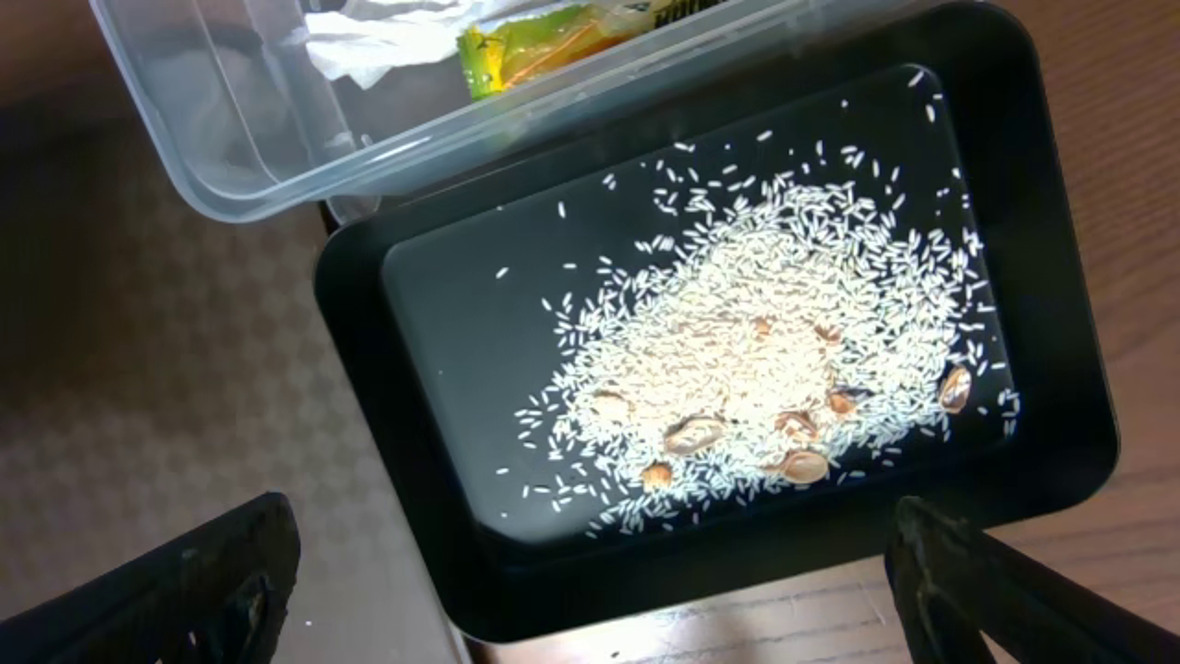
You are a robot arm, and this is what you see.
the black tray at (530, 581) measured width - 27.3 cm
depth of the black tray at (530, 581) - 28.6 cm
